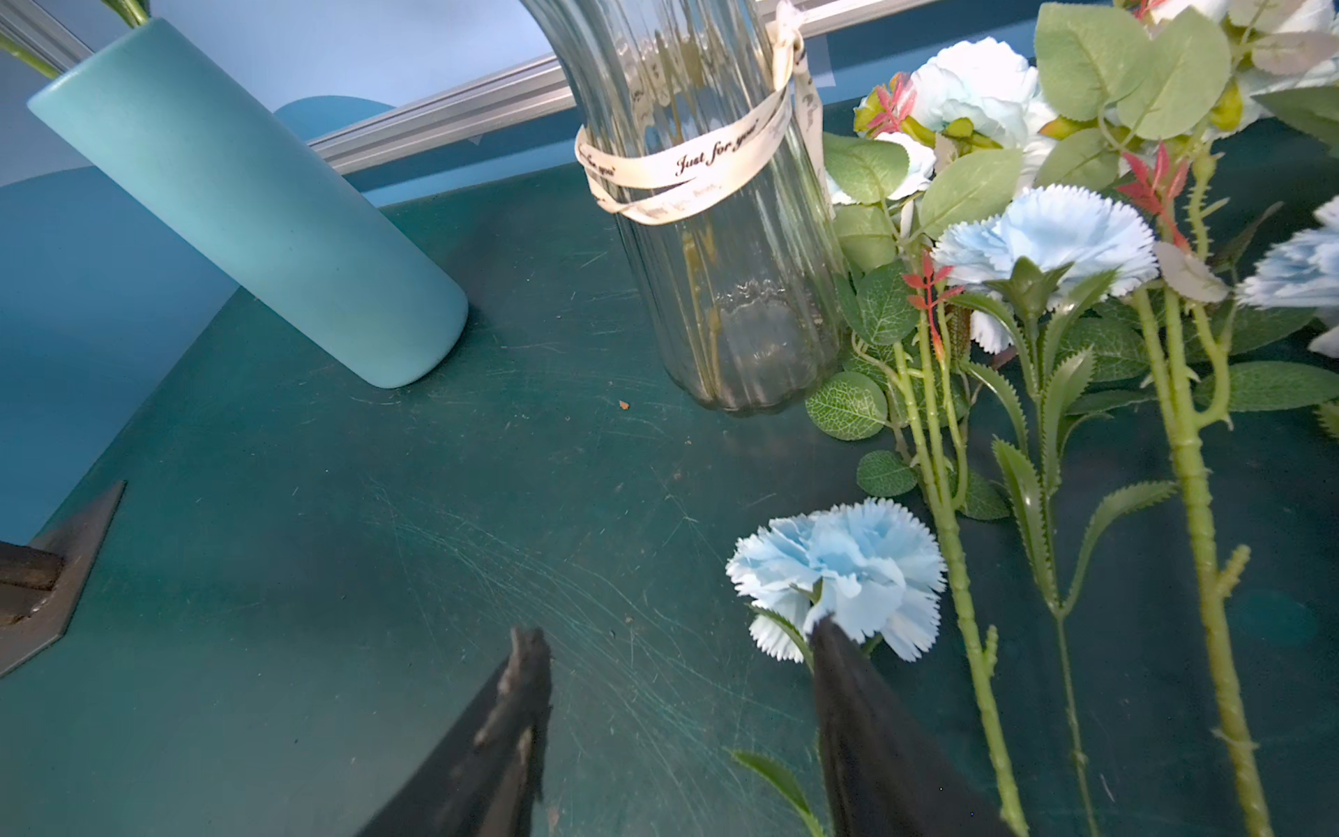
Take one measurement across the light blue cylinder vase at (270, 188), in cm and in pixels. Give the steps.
Real size ≈ 8.4 cm
Edges: (210, 260), (306, 146)
Apparent size = √((306 − 210)² + (260 − 146)²) = 149 px
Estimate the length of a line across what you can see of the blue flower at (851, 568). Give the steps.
Real size ≈ 7.2 cm
Edges: (739, 541), (942, 591)
Apparent size = √((942 − 739)² + (591 − 541)²) = 209 px
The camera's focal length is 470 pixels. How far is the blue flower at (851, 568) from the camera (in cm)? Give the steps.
Depth = focal length × real size ÷ apparent size = 470 × 7.2 ÷ 209 = 16.2 cm
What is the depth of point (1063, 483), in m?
0.188
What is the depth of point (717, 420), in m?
0.262
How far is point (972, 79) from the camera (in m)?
0.228
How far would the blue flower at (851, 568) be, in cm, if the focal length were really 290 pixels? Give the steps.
Depth = focal length × real size ÷ apparent size = 290 × 7.2 ÷ 209 = 10.0 cm
